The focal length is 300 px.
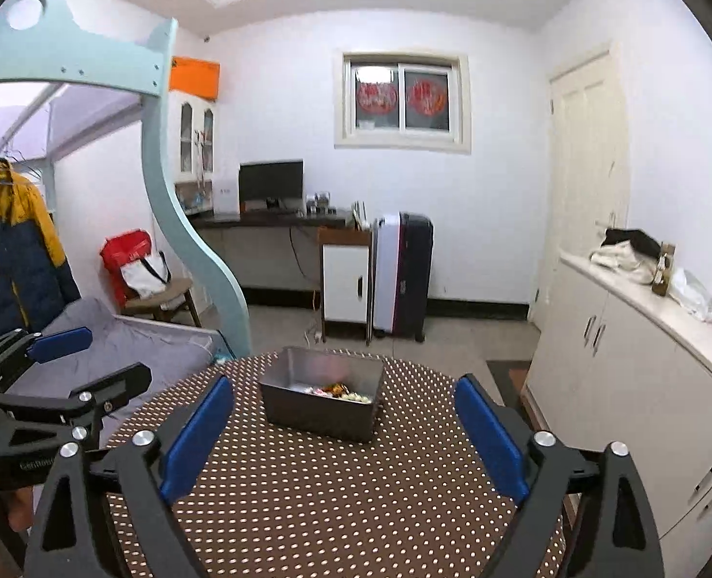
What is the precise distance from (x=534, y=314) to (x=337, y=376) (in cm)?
229.1

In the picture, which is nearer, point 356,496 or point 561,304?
point 356,496

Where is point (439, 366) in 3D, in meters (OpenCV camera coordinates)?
(0.487, 0.444, 1.662)

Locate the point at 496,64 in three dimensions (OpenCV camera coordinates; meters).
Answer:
(1.113, -1.758, 1.661)

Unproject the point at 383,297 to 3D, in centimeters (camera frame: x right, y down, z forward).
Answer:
(16.5, 5.2, 182.5)

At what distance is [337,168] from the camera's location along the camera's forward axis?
2098mm

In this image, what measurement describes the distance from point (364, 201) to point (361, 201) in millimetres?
18

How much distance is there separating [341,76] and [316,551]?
2472 millimetres

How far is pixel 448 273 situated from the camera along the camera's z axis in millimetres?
2277

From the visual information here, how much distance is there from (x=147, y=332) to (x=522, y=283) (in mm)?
2511

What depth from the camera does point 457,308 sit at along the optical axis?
2337 mm

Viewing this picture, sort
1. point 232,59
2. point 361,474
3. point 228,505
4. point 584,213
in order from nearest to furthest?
point 228,505, point 361,474, point 584,213, point 232,59

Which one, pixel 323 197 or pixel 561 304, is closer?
pixel 561 304

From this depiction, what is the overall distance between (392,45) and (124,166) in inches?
82.49

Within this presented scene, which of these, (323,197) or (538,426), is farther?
(323,197)

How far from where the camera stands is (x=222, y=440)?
30.9 cm

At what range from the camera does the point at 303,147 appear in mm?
2062

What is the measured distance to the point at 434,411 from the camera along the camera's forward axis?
380 mm

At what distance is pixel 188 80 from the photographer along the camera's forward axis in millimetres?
1542

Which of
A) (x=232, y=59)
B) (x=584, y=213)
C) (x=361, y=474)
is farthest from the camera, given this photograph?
(x=232, y=59)

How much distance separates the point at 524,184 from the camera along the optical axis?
195.8 centimetres

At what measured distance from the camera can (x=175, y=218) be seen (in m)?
0.79

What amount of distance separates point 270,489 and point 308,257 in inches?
85.11
